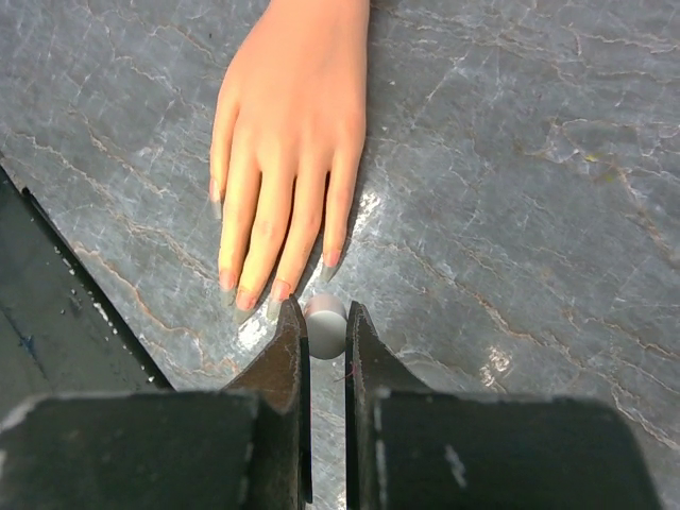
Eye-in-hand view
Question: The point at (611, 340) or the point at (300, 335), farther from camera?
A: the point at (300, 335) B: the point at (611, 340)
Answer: B

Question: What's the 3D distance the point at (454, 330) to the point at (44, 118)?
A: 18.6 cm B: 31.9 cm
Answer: B

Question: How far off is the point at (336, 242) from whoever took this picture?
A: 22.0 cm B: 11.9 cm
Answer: A

